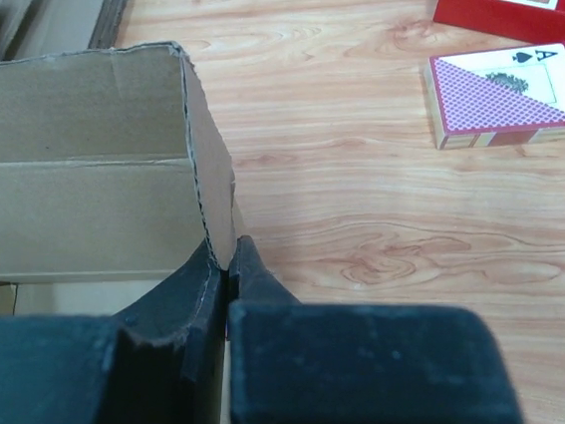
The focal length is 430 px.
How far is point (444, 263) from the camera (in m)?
0.270
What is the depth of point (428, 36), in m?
0.335
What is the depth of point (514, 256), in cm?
26.4
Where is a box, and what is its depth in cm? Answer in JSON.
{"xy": [508, 99], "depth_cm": 28.2}
